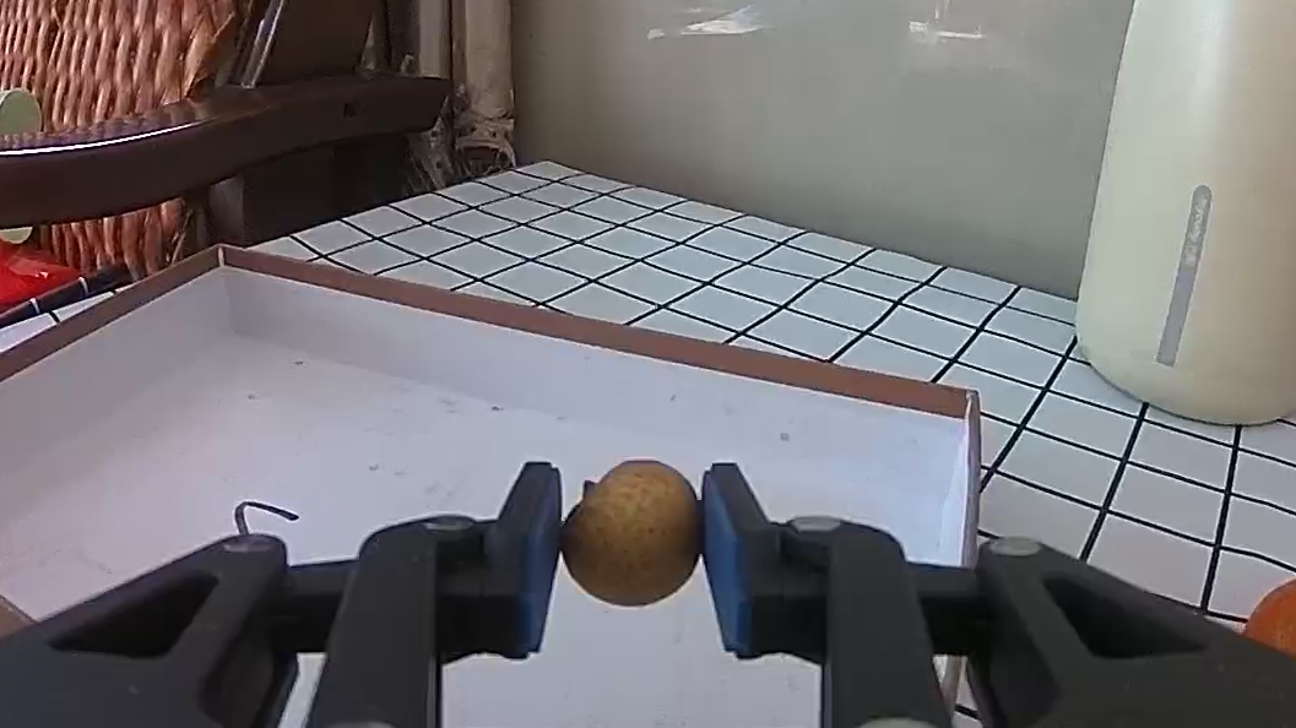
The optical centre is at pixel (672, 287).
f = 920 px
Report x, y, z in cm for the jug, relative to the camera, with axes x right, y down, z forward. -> (24.6, -6.4, 30.8)
